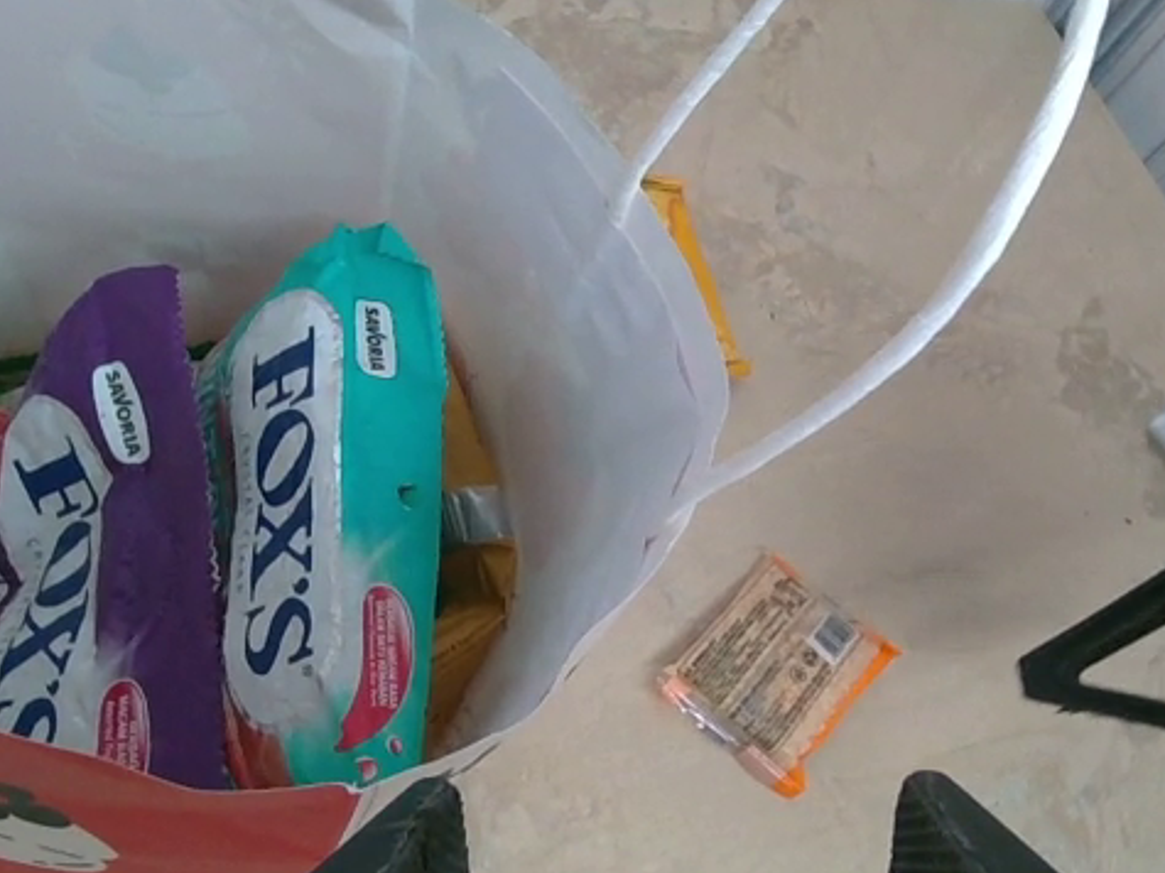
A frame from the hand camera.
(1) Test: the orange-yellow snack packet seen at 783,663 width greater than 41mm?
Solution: yes
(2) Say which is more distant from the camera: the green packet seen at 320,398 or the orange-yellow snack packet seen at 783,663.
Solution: the orange-yellow snack packet
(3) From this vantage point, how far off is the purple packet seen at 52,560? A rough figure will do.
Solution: It's about 218mm away.
